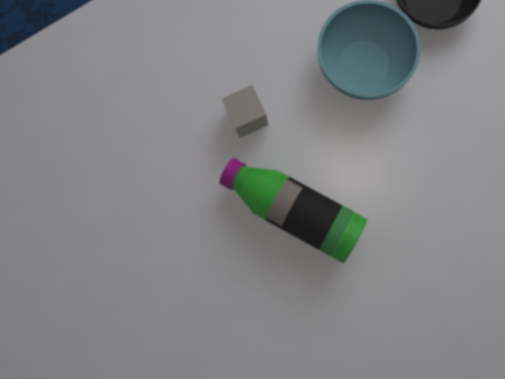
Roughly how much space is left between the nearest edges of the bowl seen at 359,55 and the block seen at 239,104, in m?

0.070 m

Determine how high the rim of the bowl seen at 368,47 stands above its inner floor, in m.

0.035 m

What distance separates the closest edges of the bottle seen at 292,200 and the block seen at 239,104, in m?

0.028 m

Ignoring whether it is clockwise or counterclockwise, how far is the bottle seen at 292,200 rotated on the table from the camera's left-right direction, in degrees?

30 degrees

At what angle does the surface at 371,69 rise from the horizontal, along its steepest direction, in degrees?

0 degrees

